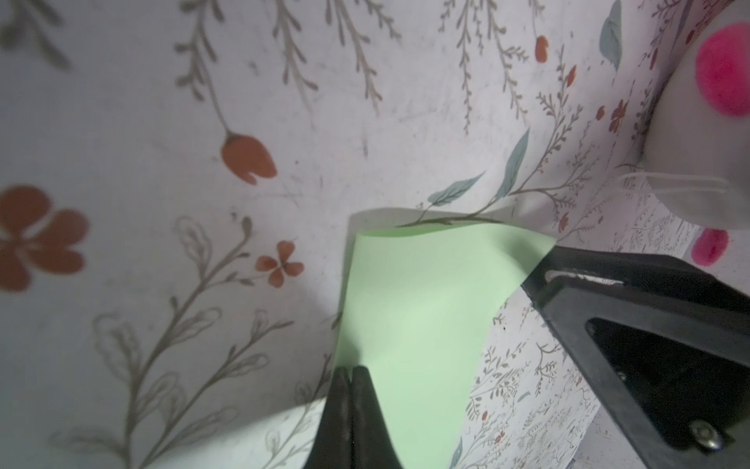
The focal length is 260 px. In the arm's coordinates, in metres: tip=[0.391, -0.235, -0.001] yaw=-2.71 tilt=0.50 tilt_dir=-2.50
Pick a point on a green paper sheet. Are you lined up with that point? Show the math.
Green paper sheet: pixel (433, 280)
Going straight down, the gripper lands at: (345, 374)
Offset right in the image ≈ 0.038 m
Offset up in the image ≈ 0.028 m
Image right, in the arm's axes = (cos(yaw), sin(yaw)) = (cos(-2.71), sin(-2.71)) = (-0.908, -0.418)
Image up, in the arm's axes = (-sin(yaw), cos(yaw)) = (0.418, -0.908)
Move = offset right × image right + offset up × image up = 0.038 × (-0.908, -0.418) + 0.028 × (0.418, -0.908) = (-0.023, -0.041) m
New position = tip + move = (0.391, -0.235) + (-0.023, -0.041) = (0.368, -0.276) m
Distance to move = √((-0.023)² + (-0.041)²) = 0.047 m
Lined up (within 0.02 m)? 0.047 ≥ 0.02, so no
